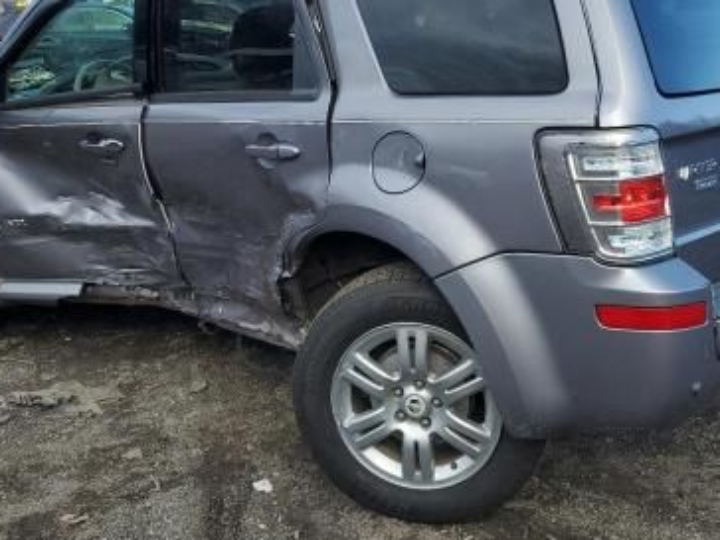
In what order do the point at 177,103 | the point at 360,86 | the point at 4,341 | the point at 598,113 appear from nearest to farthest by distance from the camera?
the point at 598,113 → the point at 360,86 → the point at 177,103 → the point at 4,341

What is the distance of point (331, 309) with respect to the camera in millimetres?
3196

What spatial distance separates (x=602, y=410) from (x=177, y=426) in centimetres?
183

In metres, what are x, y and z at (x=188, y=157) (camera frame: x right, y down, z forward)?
(-0.63, -0.41, 3.60)

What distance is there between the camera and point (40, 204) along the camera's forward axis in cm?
420

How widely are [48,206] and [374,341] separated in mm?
1800

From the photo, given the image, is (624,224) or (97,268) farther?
(97,268)

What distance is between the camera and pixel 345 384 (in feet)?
10.6

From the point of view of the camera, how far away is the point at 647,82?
2.65 meters

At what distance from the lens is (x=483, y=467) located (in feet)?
10.0

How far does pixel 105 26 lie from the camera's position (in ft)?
13.2

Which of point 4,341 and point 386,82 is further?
point 4,341

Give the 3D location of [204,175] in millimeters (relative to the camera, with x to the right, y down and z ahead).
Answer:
(-565, -346, 3577)

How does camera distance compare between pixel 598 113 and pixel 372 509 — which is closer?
pixel 598 113

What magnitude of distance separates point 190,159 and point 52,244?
3.25 ft

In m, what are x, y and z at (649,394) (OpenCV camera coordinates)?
(0.78, 0.33, 2.71)

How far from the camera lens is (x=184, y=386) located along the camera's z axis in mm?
4306

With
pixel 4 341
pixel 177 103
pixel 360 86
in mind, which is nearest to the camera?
pixel 360 86

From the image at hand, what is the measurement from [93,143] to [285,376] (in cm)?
129

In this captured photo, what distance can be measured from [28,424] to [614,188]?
8.59ft

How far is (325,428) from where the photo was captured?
3263 mm

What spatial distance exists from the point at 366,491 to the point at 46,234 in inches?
74.7

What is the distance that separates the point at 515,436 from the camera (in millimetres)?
2902
